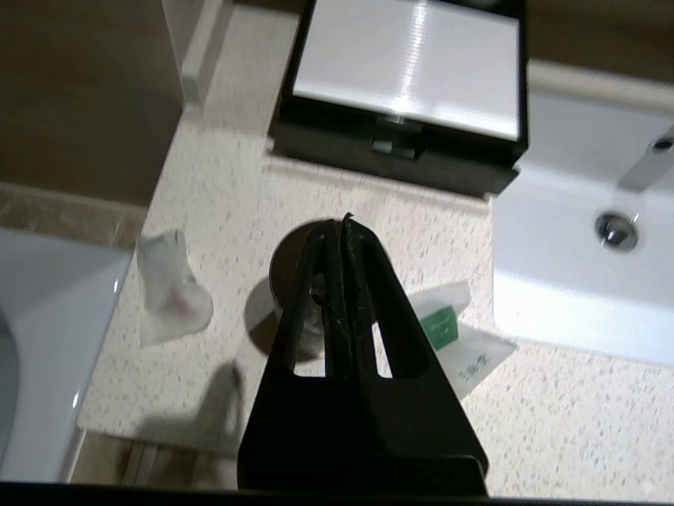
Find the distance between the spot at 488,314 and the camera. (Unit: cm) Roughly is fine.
I'd estimate 40cm.
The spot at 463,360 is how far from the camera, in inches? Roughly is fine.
14in from the camera.
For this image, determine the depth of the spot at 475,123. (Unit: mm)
Looks like 393mm.
